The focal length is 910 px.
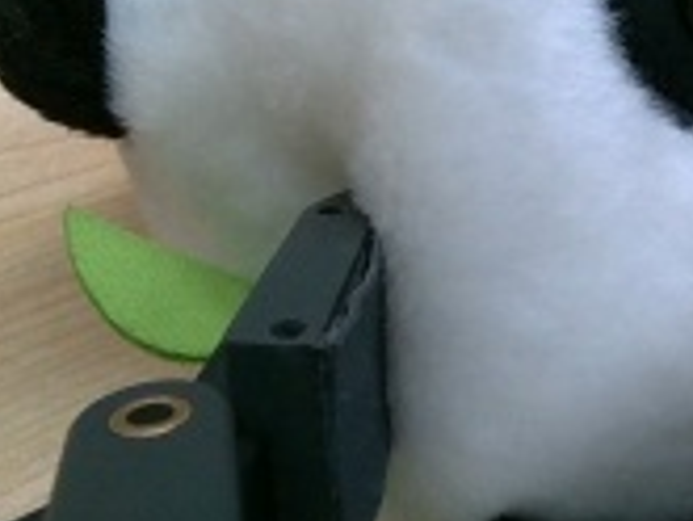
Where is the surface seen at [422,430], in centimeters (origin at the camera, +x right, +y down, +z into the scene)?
(0.8, 1.7, 9.0)

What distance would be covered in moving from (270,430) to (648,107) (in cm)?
4.3

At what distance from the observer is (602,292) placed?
0.08 metres

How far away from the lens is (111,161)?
7.26 inches

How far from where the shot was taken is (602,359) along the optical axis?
0.08 meters

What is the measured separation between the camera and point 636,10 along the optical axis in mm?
80

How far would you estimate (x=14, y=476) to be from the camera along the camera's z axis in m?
0.15

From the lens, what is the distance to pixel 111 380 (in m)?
0.16

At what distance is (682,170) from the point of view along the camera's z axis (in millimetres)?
77

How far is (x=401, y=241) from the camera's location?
0.282ft

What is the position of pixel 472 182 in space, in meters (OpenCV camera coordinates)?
(0.011, -0.007, 0.079)

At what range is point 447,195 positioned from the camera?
3.17 inches

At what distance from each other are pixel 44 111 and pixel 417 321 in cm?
7.5

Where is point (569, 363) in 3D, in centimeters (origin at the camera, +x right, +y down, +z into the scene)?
(2.0, 0.9, 7.9)
